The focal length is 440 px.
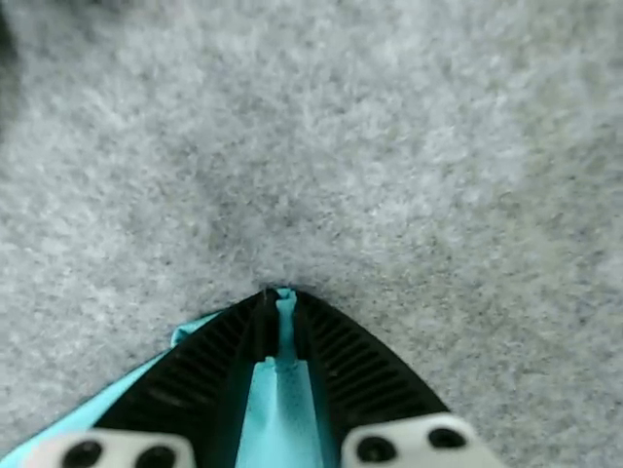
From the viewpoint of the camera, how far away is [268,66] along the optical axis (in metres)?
0.099

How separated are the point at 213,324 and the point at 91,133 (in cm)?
5.6

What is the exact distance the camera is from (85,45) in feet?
0.323

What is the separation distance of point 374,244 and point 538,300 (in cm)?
5.2

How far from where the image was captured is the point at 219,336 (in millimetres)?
107

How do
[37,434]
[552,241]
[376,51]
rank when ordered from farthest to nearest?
1. [37,434]
2. [552,241]
3. [376,51]

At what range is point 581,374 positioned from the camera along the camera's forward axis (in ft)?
0.468

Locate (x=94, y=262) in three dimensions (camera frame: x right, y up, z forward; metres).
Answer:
(-0.060, -0.010, 0.131)

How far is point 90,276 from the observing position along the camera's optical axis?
5.25 inches

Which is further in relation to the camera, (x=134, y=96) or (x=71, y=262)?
(x=71, y=262)

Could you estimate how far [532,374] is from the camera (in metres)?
0.144

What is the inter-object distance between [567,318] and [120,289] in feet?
0.439

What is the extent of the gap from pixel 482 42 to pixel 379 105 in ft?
0.082

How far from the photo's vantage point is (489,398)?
0.151 meters

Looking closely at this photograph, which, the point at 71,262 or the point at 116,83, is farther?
the point at 71,262

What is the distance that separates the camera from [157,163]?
0.112 meters

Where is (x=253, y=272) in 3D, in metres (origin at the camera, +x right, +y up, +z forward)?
(-0.014, -0.013, 0.129)

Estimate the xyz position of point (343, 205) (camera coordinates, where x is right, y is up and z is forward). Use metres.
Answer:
(0.011, 0.006, 0.116)

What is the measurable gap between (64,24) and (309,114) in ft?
0.186

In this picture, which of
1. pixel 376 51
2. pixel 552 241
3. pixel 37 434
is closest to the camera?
pixel 376 51

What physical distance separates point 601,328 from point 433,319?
49 mm

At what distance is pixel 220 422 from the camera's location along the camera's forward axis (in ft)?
0.274

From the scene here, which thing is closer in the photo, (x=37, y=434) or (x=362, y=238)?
(x=362, y=238)
